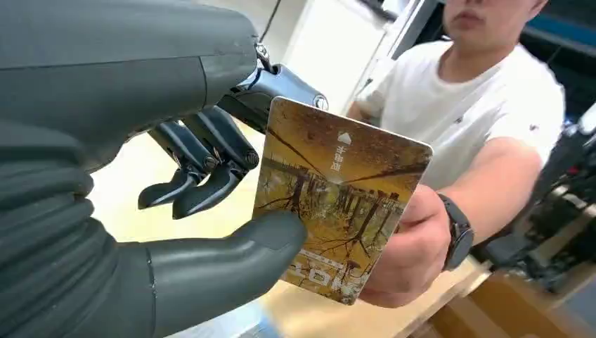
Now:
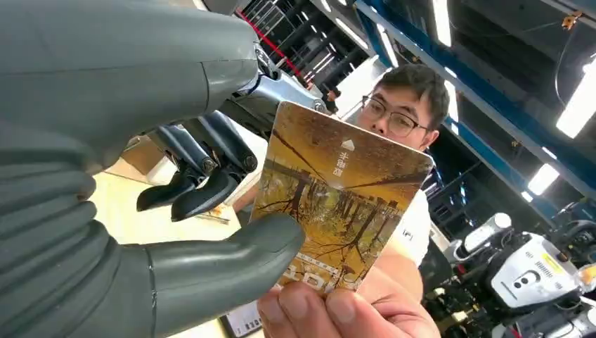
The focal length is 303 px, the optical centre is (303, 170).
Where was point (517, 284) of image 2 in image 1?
out of view
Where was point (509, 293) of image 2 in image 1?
out of view
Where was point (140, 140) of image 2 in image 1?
hidden
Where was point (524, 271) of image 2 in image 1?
out of view
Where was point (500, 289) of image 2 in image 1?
out of view
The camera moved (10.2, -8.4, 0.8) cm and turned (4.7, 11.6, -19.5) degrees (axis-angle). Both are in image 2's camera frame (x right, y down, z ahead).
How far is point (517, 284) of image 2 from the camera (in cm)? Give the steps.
Match in image 1: out of view, so can't triangulate
Depth by eye ≈ 145.3 cm
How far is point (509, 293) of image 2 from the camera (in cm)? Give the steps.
Match in image 1: out of view, so can't triangulate
Depth by eye ≈ 146.3 cm
